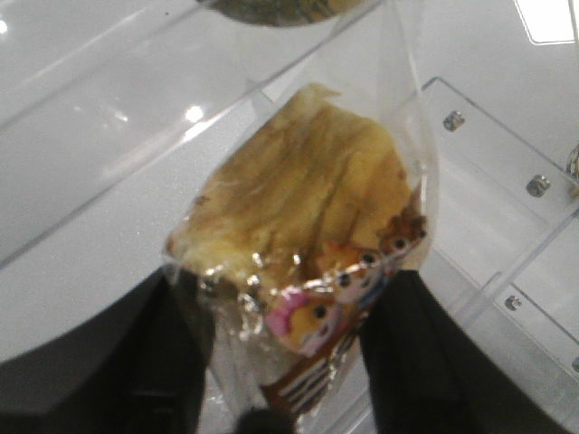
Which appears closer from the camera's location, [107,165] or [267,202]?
[267,202]

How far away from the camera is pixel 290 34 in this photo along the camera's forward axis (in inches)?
15.20

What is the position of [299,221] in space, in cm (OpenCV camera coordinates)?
(0.2, 0.5, 9.1)

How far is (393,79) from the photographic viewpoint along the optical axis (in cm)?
35.7

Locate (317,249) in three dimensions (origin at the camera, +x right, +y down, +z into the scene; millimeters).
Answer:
(5, 10, 87)

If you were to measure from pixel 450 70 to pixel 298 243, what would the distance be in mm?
326

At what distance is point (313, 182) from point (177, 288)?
0.037 meters

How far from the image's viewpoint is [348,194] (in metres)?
0.096

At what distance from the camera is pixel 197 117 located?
1.143 feet

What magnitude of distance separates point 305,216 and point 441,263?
0.224 metres

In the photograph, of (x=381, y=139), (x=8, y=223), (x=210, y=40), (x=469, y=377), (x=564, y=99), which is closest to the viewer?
(x=469, y=377)

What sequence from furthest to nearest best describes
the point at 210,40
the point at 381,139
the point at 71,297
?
the point at 210,40, the point at 71,297, the point at 381,139

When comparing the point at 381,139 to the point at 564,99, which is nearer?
the point at 381,139

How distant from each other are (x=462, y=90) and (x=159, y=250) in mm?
261

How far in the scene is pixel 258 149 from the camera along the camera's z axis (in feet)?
0.351

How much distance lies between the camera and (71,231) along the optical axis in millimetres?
307

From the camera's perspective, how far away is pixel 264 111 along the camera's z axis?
34.8 cm

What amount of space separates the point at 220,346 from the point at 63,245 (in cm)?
25.3

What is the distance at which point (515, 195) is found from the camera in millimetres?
312

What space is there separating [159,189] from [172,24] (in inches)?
6.50

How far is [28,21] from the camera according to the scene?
402mm

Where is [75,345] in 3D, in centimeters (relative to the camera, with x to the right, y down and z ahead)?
(-3.7, 2.6, 7.7)

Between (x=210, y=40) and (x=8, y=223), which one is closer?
(x=8, y=223)
